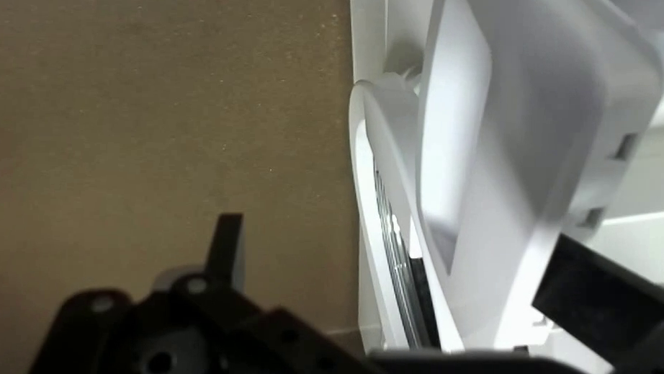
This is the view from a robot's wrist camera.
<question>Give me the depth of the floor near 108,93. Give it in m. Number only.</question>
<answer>1.038</answer>
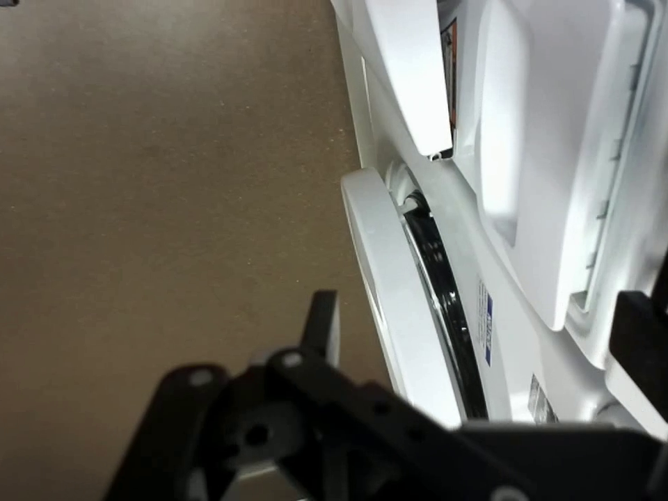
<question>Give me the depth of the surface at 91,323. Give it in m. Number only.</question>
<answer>1.275</answer>
